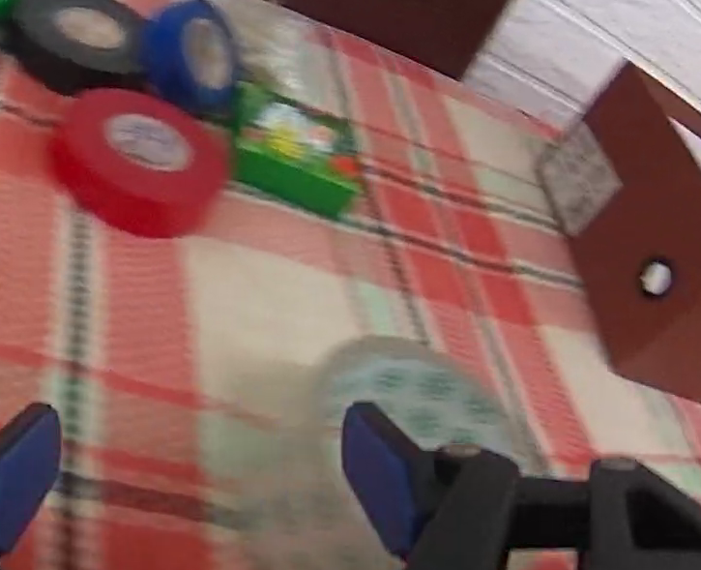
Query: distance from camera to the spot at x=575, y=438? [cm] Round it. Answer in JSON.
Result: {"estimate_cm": 33}
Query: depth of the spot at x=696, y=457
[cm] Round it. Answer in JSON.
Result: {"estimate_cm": 39}
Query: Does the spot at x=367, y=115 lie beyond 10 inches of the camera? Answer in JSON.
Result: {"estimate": true}
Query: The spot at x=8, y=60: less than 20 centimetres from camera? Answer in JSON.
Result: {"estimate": false}
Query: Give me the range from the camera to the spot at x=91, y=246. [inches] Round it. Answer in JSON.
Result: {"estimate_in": 10}
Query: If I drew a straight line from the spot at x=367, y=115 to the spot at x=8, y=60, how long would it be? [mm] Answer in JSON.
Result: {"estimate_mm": 222}
